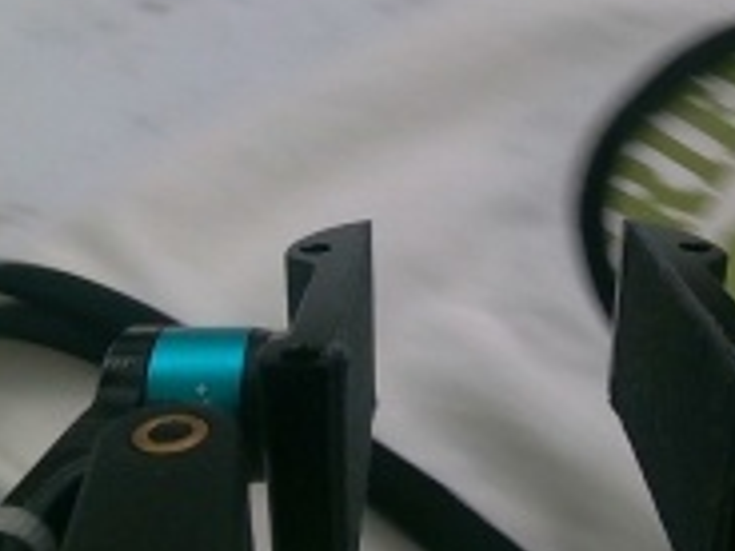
The spot at (633, 33) appears at a camera distance of 231 millimeters.
The nearer to the camera, of the spot at (649, 421) and the spot at (677, 45), is the spot at (649, 421).
Relative to the camera, the spot at (49, 525) sits at a depth of 72 millimeters.
The spot at (345, 397) sits 81 millimeters from the camera.
The estimated depth of the spot at (493, 425) from the camera is 152 millimeters.
The photo places the spot at (381, 121) at a depth of 199 millimeters.
The spot at (493, 425) lies at a distance from the spot at (381, 121) of about 79 millimeters.
